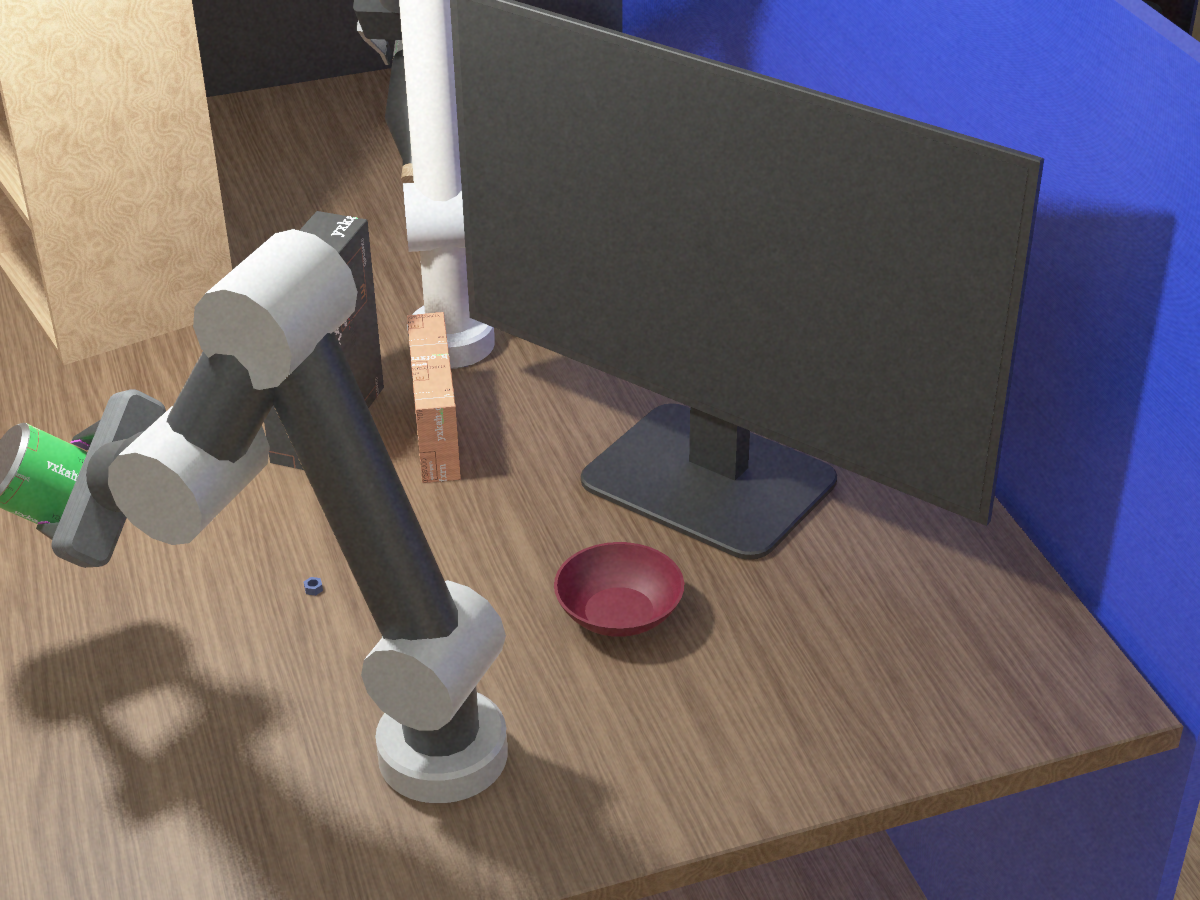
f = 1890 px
Say the depth of the nut at (314, 583). Use meters. Number only. Answer: 1.78
I'd like to know the distance between the bowl at (619, 588) and the box at (433, 398). Use meters. Number only. Answer: 0.27
Depth to the monitor at (742, 270), please. Use meters. Number only. Answer: 1.73
Now find how far the monitor at (742, 270) is from the nut at (314, 583). Use meters. Number only. Answer: 0.50
Tell me which of the surface at (434, 742) and the box at (433, 398) sits nearer to the lens. Answer: surface at (434, 742)
Not the pixel distance, the real one: how far is the surface at (434, 742) from the surface at (543, 261) (meters)? Number only. Answer: 0.54
Which of the surface at (107, 259) and the bowl at (619, 588) is at the greater distance from the camera? Answer: surface at (107, 259)
